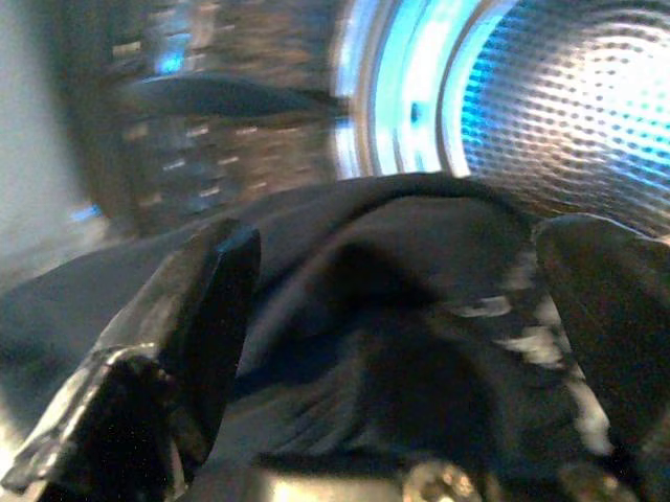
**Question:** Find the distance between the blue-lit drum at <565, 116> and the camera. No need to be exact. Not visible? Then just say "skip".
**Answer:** ~44 cm

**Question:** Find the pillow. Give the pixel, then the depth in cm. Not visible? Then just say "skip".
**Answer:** skip

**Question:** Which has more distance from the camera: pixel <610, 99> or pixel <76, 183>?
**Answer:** Pixel <610, 99>

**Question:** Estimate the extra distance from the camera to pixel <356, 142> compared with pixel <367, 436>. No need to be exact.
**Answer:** ~43 cm

